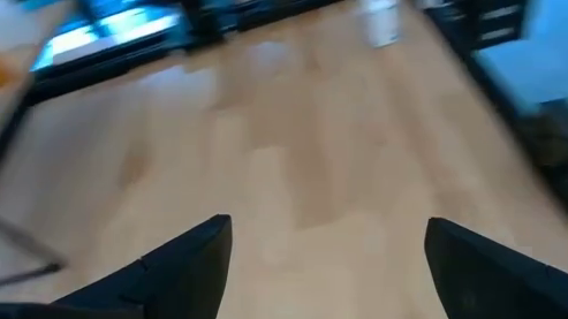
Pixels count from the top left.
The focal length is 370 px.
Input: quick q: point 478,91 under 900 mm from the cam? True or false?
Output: True.
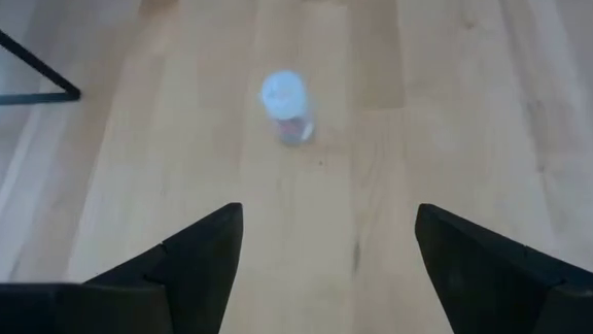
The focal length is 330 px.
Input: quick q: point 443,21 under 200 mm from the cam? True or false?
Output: False.
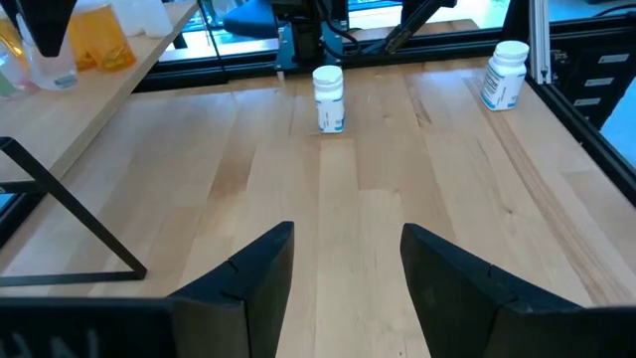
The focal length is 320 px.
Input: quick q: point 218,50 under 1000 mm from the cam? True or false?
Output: True.
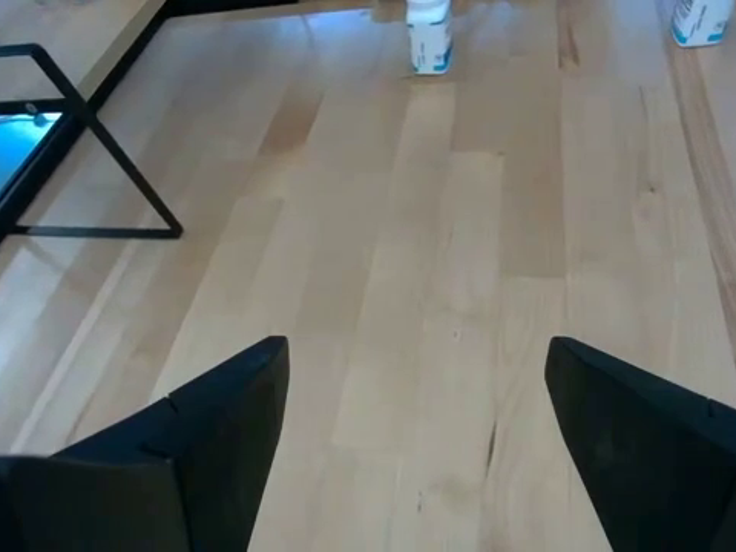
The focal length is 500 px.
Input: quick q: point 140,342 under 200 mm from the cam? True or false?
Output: False.
